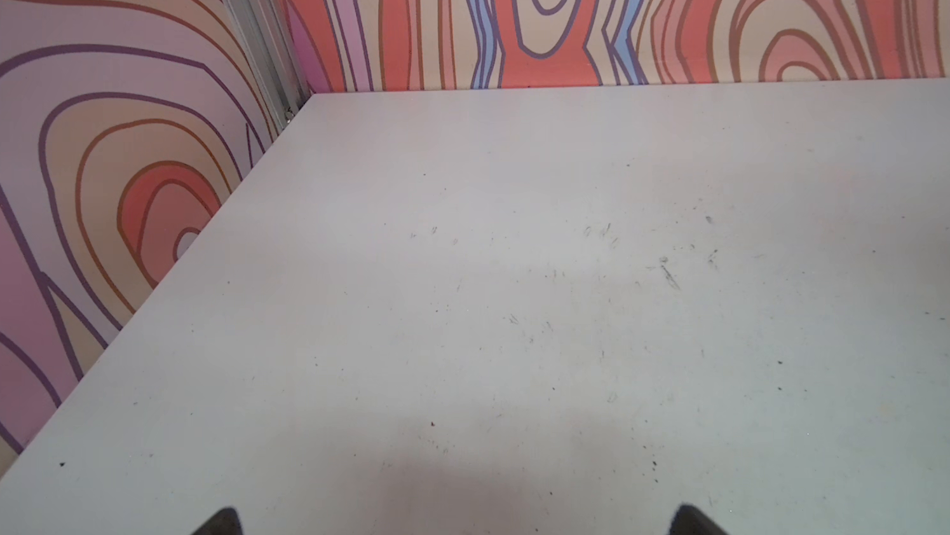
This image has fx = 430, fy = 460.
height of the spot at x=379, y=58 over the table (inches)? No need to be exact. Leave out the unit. 1
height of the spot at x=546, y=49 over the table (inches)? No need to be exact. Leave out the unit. 1
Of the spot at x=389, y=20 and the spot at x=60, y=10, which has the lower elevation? spot at x=389, y=20
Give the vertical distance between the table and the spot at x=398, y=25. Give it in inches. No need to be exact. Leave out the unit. 2
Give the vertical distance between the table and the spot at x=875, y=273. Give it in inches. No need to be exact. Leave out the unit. 0
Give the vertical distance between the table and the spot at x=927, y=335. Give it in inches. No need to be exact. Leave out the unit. 0
